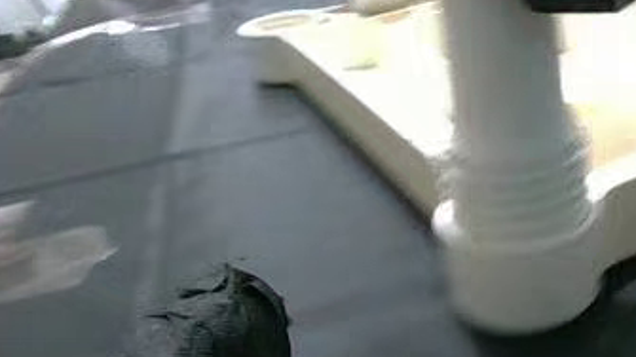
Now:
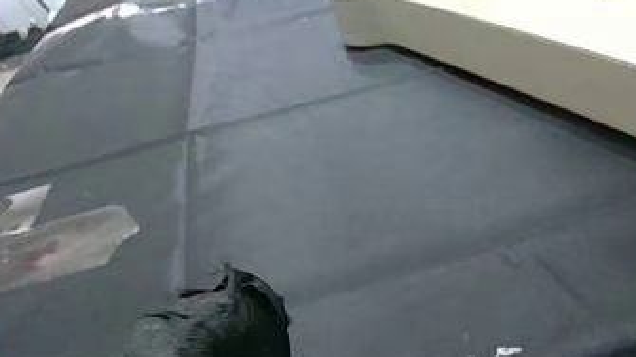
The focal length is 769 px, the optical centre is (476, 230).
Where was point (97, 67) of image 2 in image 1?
[87, 83]
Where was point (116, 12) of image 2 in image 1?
[108, 28]
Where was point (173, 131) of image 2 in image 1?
[154, 154]
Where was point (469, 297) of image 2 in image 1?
[425, 337]
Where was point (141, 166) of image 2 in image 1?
[121, 187]
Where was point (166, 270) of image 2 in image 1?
[136, 295]
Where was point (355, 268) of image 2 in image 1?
[320, 303]
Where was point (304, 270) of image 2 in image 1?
hidden
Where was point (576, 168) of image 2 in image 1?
hidden
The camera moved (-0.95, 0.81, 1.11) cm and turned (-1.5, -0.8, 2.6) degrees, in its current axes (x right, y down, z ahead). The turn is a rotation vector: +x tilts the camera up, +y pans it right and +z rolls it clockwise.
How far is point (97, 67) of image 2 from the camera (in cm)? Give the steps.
In image 1: (87, 83)
Lens distortion: small
Without the rotation = (87, 83) rotated by (1.5, 0.8, -2.6) degrees = (92, 81)
Shift in y = 81 - 67 = 14 px
Pixels from centre = 81 - 230 = -149 px
Depth = (focal length * move down - pixels from centre * move ahead) / shift = (769 * 0.81 - (-149) * 1.11) / 14 = (622.89 - (-165.39)) / 14 = 788.28 / 14 = 56.3 cm
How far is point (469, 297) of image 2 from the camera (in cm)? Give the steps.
In image 1: (425, 337)
Lens distortion: small
Without the rotation = (425, 337) rotated by (1.5, 0.8, -2.6) degrees = (440, 318)
Shift in x = 440 - 469 = -29 px
Pixels from centre = 440 - 476 = -36 px
Depth = (focal length * move right - pixels from centre * move ahead) / shift = (769 * (-0.95) - (-36) * 1.11) / (-29) = (-730.55 - (-39.96)) / (-29) = -690.59 / (-29) = 23.8 cm
